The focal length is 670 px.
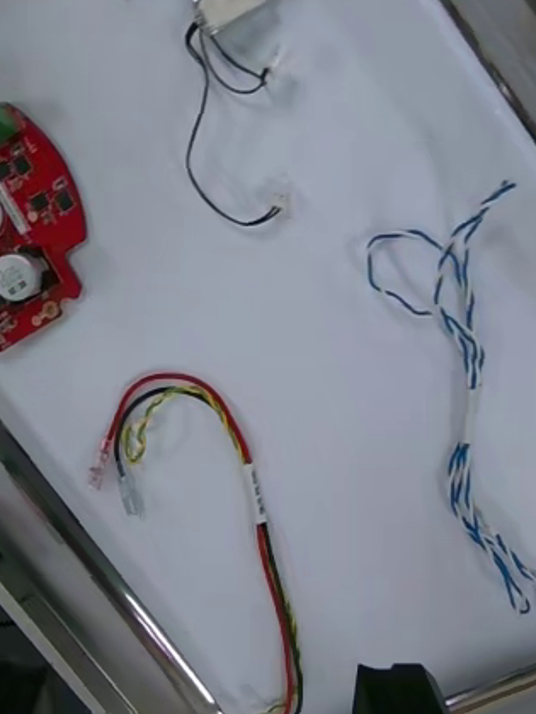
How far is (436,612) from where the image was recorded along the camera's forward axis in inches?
9.80

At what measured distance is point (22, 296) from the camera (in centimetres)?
21.9

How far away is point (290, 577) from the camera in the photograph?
0.256 m

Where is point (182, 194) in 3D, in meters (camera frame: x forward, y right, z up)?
(0.223, -0.028, 0.054)

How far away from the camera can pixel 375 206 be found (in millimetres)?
214

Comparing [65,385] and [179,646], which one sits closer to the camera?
[65,385]

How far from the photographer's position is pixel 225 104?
212 mm

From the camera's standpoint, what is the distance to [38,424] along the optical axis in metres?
0.257

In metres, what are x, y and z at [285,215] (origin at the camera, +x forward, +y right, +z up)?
(0.219, 0.005, 0.046)

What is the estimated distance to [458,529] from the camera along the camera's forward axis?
0.239 meters

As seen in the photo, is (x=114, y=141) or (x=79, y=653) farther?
(x=79, y=653)

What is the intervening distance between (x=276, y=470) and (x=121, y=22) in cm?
16.0

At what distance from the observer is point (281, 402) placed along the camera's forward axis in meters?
0.237

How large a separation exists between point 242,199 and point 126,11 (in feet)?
0.229

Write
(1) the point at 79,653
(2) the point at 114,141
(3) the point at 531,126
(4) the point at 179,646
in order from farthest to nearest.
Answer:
(4) the point at 179,646 → (1) the point at 79,653 → (2) the point at 114,141 → (3) the point at 531,126

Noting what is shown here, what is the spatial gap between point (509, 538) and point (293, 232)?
127 millimetres

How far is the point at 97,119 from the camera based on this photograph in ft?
0.722

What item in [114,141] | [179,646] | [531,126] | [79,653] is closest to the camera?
[531,126]

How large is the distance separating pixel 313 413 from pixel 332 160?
0.085m

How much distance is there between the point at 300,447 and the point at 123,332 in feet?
0.248

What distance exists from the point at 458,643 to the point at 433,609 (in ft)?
0.054

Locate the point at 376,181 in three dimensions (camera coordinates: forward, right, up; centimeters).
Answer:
(21.2, 3.3, 5.5)

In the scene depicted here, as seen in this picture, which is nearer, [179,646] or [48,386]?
[48,386]
